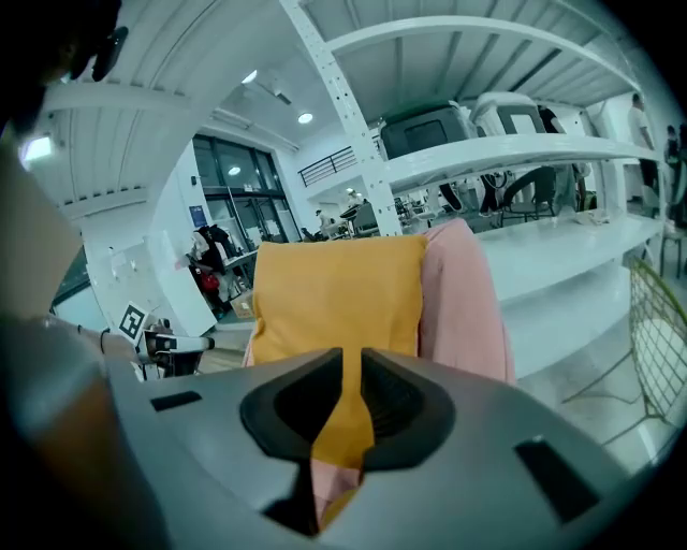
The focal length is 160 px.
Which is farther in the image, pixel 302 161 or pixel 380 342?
pixel 302 161

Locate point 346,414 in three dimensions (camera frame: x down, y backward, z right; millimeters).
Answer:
(243, -226, -5)

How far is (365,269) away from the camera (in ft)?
0.845

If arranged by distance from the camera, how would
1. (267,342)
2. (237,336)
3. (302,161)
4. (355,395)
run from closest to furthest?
(355,395), (267,342), (237,336), (302,161)

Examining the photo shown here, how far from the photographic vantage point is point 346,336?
0.239 metres

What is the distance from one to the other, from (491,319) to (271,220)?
529.0cm

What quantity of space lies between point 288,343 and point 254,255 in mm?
2422

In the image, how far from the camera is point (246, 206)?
3.731 meters

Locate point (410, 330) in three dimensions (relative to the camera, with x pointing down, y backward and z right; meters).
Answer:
(0.092, -0.240, 0.097)

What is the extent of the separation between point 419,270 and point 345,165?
6009 millimetres

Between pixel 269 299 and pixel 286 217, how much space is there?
546.2 centimetres

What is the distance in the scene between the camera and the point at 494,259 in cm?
53.6

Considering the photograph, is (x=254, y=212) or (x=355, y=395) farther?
(x=254, y=212)

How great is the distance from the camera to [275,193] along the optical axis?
183.92 inches

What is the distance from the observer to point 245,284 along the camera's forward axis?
2.352 m

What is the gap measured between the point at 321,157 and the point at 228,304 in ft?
17.797

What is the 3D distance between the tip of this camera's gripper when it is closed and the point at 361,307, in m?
0.139

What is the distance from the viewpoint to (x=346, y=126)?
297 millimetres

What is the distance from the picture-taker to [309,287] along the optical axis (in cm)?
26.8

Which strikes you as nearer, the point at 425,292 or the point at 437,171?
the point at 425,292

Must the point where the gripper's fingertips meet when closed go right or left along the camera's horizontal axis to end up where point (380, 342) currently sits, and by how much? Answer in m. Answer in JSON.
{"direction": "right", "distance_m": 0.054}

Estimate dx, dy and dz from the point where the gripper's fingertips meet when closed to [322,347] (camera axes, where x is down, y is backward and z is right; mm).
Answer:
(67, -137, -35)

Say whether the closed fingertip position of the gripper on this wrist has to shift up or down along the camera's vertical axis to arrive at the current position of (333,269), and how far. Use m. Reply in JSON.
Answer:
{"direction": "up", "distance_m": 0.058}

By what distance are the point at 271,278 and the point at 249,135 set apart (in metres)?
5.743

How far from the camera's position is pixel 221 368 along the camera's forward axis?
1.251 meters

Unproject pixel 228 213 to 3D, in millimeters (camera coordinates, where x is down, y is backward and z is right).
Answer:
(-1417, -3240, -2893)

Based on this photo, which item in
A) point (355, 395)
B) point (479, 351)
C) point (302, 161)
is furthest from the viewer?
point (302, 161)
